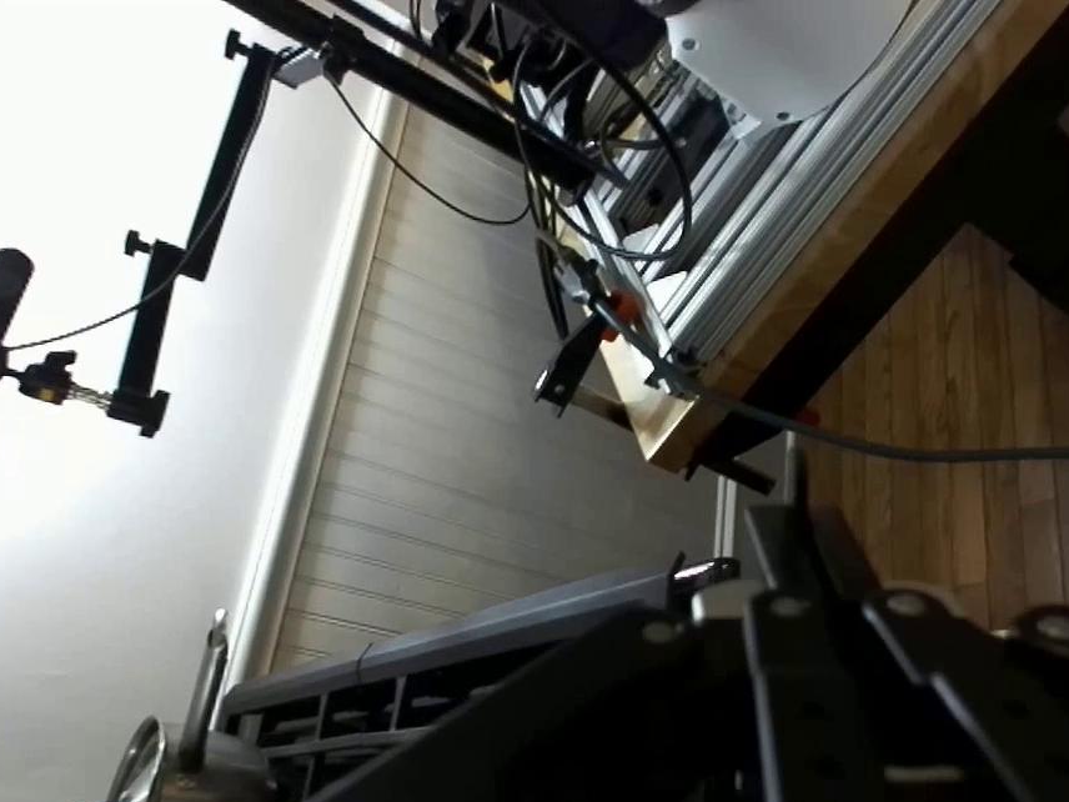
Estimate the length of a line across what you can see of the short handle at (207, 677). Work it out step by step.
Real size ≈ 12.2 cm
Edges: (186, 772), (223, 610)
Apparent size = sqrt((223 - 186)^2 + (772 - 610)^2) = 166 px
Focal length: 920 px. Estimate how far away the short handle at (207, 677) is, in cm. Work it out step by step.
Distance = focal length * real size / apparent size = 920 * 12.2 / 166 = 67.6 cm
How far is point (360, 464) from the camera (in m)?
1.081
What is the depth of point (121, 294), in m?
0.767
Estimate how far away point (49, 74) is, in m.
1.012
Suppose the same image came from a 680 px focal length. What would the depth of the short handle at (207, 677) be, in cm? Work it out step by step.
Distance = focal length * real size / apparent size = 680 * 12.2 / 166 = 50.0 cm
